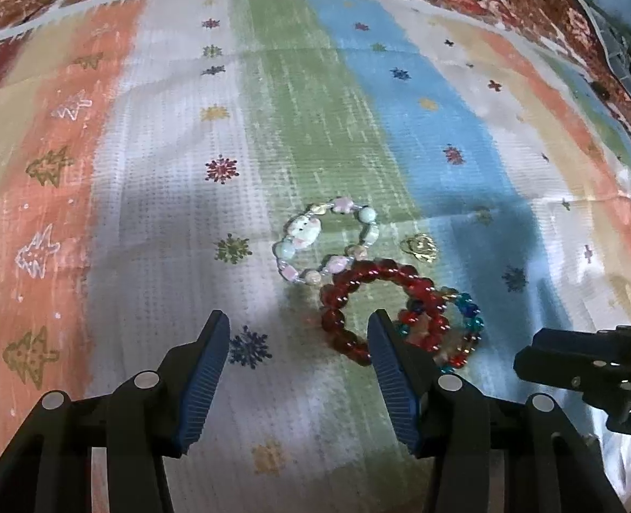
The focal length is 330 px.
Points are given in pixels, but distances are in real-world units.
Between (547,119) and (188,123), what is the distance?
0.44 m

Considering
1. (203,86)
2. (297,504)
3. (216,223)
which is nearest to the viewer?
(297,504)

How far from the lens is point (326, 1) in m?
0.36

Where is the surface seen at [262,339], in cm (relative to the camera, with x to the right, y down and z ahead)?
(-2.8, 4.4, 16.9)

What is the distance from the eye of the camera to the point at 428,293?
19.3 centimetres

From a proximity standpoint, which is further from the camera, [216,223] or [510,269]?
[510,269]

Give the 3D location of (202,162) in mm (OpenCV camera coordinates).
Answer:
(-76, -63, 209)

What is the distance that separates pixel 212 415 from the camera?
14.5 cm

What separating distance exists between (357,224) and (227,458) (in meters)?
0.16

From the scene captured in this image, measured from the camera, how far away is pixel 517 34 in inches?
20.75

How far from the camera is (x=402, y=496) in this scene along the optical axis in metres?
0.14

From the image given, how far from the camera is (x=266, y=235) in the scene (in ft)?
0.64

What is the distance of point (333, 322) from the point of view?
18.0cm

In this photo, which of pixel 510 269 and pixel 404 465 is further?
pixel 510 269

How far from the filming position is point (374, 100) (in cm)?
27.2

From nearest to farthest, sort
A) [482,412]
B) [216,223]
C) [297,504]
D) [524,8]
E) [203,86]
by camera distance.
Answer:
[482,412] → [297,504] → [216,223] → [203,86] → [524,8]

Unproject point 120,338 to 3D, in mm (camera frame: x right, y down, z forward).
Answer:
(-102, 45, 150)

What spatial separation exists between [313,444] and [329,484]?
0.03m

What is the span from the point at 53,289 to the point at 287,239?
0.15 metres

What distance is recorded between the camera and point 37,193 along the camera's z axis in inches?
6.69

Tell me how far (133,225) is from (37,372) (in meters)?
0.11

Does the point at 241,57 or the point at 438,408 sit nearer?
the point at 438,408

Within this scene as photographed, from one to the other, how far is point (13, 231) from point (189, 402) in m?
0.20
